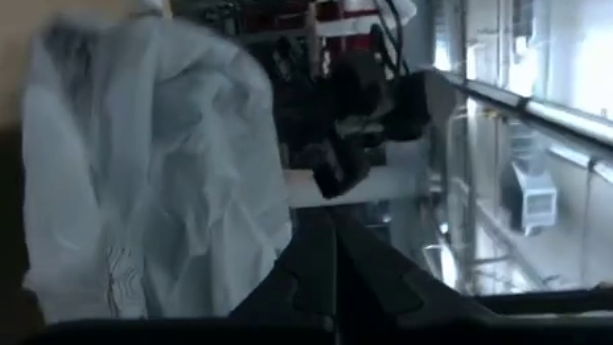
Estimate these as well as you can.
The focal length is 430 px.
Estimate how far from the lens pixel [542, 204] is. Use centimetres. Maybe 399.5 cm.
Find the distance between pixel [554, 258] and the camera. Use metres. About 4.002 m.
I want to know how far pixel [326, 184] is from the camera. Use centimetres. Its depth is about 46.0 cm.
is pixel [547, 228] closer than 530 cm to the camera yes
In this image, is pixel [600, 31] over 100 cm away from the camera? yes
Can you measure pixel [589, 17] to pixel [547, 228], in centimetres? The distance is about 193.6 cm.
